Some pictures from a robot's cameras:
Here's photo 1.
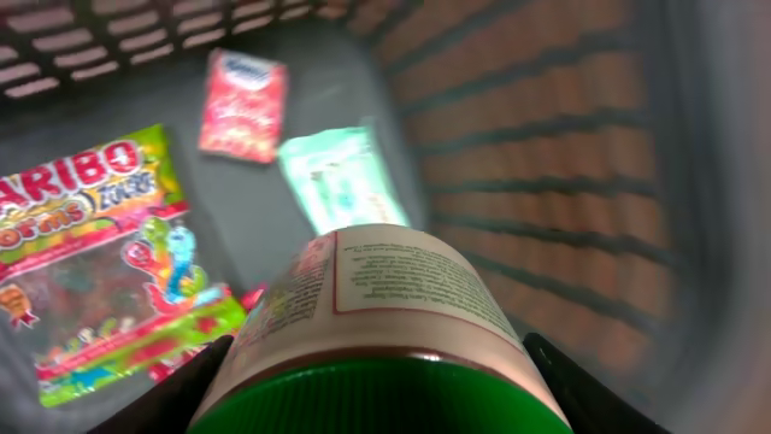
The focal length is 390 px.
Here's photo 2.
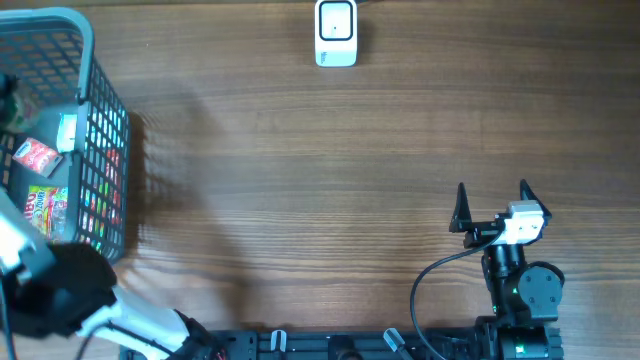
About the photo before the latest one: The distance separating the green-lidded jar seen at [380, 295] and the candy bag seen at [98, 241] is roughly 26.6 cm.
